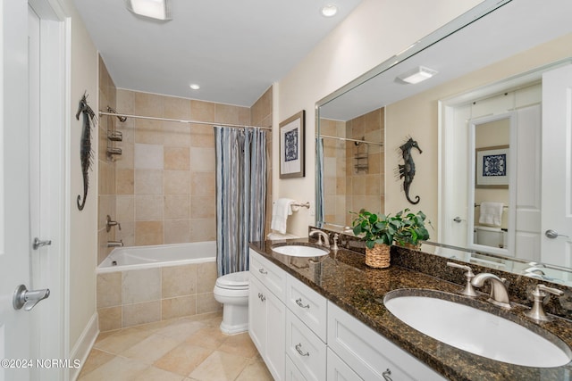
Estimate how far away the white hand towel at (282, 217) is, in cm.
246.7
